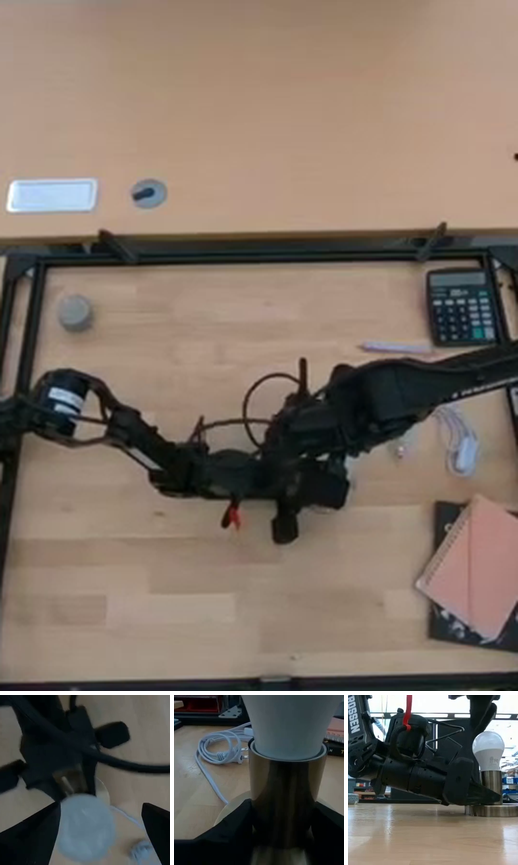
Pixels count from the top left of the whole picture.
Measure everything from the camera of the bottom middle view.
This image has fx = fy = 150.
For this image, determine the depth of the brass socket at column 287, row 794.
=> 2.7 inches.
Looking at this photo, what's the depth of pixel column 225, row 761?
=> 8.5 inches.
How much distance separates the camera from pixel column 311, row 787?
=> 2.8 inches.
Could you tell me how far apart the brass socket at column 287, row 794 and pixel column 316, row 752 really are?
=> 0.9 inches.
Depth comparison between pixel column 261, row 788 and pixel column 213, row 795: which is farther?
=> Pixel column 213, row 795.
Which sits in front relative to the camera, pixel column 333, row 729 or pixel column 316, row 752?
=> Pixel column 316, row 752.
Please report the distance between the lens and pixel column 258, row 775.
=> 2.8 inches.
